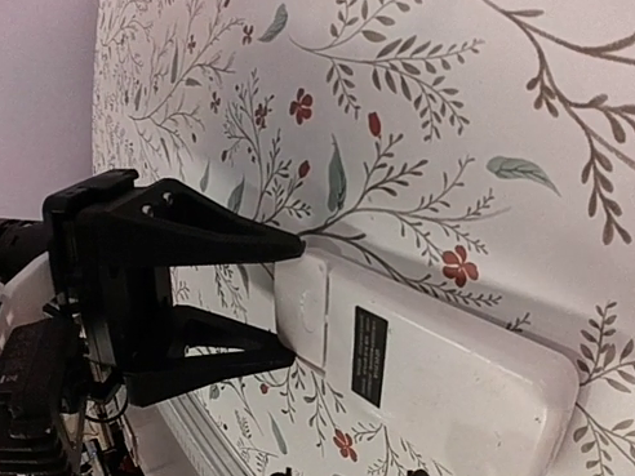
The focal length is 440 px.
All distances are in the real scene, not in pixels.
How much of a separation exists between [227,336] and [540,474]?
0.504ft

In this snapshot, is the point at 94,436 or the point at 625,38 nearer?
the point at 625,38

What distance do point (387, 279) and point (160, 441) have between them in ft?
1.87

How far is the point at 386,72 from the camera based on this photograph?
155mm

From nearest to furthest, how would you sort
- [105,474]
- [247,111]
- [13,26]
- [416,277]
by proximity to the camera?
1. [416,277]
2. [247,111]
3. [13,26]
4. [105,474]

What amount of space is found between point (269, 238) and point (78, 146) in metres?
0.64

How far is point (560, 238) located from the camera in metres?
0.11

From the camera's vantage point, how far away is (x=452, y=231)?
0.14 meters

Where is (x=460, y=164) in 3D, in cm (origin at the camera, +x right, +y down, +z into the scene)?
(4.6, -2.4, 13.6)

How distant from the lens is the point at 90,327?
6.58 inches

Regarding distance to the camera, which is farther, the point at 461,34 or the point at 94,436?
the point at 94,436

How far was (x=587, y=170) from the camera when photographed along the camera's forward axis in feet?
0.34

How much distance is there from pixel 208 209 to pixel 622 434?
0.18 meters

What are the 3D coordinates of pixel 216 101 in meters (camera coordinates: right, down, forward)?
(-0.064, -0.087, 0.266)

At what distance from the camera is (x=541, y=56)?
0.352 feet

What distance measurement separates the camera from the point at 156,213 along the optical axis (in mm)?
178

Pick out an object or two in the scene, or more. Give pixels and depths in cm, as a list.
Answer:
- remote control (456, 376): 12.4 cm

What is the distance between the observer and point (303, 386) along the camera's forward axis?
9.10 inches
